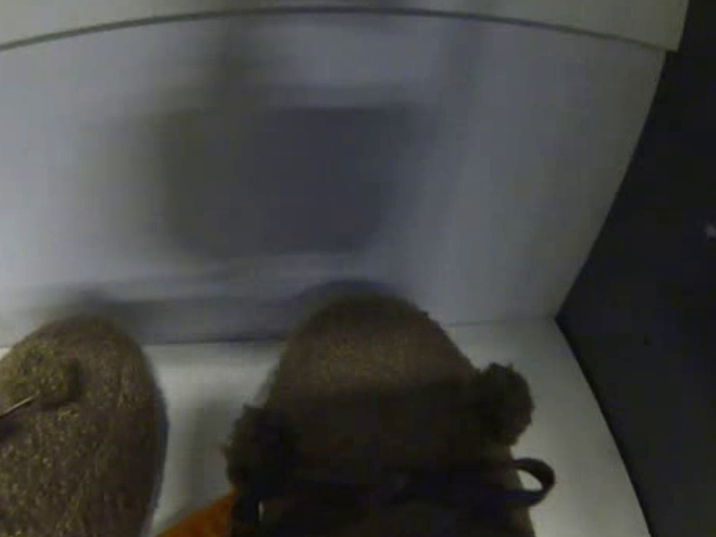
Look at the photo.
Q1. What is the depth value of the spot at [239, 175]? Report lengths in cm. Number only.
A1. 16.3

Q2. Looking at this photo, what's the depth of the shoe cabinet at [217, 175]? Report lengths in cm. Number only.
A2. 16.1

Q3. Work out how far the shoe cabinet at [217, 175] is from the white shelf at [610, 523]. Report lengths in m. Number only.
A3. 0.211

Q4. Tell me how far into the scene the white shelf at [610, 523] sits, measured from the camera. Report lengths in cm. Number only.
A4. 16.4

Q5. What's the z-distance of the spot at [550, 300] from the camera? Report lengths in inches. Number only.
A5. 9.5

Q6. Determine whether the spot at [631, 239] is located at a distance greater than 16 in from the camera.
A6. No

